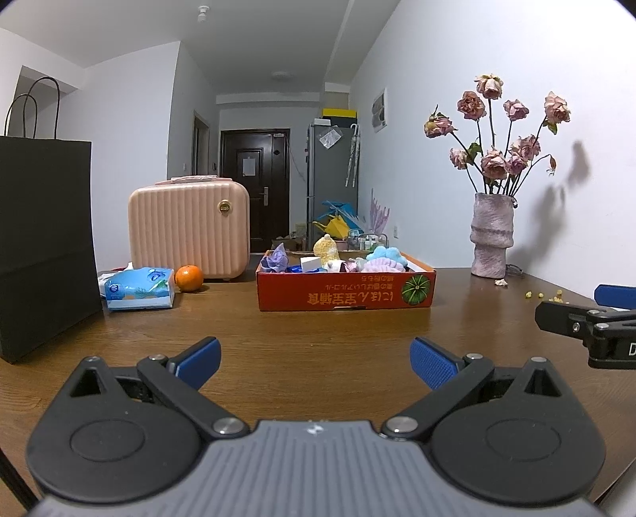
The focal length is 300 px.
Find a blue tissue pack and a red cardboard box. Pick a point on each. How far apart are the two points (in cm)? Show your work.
Blue tissue pack: pixel (146, 288), depth: about 49.0 cm
Red cardboard box: pixel (281, 291), depth: about 51.7 cm
Offset across the image: about 25.5 cm
Depth offset = 51.7 - 49.0 = 2.7 cm
Straight-line distance = sqrt(offset across the image^2 + depth offset^2) = sqrt(25.5^2 + 2.7^2) = 25.6 cm
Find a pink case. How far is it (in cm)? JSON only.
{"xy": [197, 223], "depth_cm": 65.7}
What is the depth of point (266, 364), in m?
0.351
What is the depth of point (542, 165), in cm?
71.5
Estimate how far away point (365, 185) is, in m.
2.968
